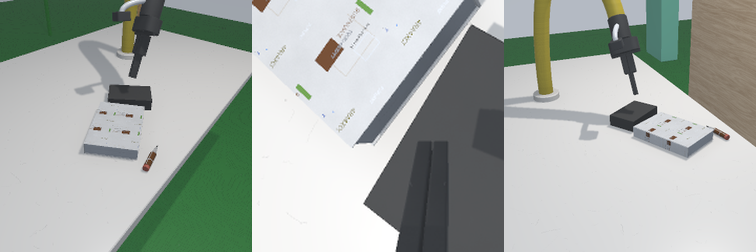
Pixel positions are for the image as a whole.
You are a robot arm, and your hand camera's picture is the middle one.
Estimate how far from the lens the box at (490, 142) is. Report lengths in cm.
18.2 centimeters.
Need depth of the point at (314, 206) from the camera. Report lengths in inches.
10.9 inches.
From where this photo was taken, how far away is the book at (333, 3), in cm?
23.5 centimeters.
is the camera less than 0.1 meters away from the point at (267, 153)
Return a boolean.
False
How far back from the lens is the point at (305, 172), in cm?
28.1 centimeters.
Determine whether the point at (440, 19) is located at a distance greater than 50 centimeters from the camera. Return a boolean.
False
